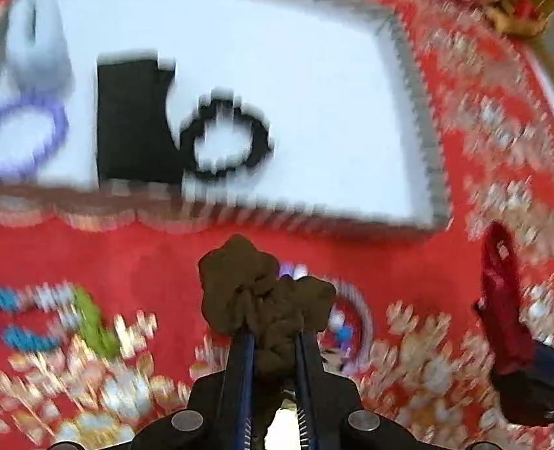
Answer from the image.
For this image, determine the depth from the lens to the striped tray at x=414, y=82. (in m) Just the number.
0.312
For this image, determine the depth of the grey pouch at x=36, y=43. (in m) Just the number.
0.196
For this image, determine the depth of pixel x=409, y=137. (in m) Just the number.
0.310
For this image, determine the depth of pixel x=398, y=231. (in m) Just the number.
0.261
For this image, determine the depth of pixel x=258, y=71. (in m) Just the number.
0.297
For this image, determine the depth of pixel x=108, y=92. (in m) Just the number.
0.224
